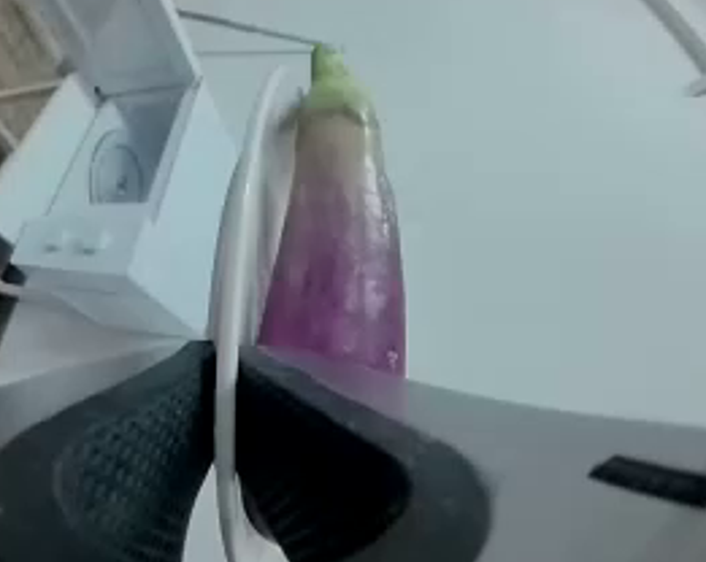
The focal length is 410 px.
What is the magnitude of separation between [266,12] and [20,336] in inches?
54.31

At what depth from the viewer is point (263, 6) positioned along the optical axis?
1304 millimetres

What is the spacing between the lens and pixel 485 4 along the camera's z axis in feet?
4.111

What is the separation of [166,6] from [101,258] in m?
0.433

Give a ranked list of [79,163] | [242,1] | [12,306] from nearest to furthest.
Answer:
1. [79,163]
2. [12,306]
3. [242,1]

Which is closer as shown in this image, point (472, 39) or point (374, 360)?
point (374, 360)

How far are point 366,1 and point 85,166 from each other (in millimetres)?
1196

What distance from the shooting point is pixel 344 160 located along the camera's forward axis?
0.422 ft

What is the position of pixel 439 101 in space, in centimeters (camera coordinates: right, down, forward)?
(25.6, -47.0, 107.2)

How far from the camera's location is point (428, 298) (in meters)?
0.864

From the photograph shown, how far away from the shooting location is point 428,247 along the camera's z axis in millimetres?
907

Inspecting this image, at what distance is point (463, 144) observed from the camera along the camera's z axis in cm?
101.3

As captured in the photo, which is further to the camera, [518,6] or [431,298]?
[518,6]

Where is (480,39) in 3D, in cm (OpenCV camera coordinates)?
(44.6, -72.2, 117.4)

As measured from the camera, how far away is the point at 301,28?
123.0 centimetres

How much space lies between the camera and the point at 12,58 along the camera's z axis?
0.756 meters

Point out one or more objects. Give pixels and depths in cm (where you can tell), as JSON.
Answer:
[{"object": "plate", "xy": [228, 274]}, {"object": "eggplant", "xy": [328, 247], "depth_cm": 12.4}]

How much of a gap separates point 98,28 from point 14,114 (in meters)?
0.534
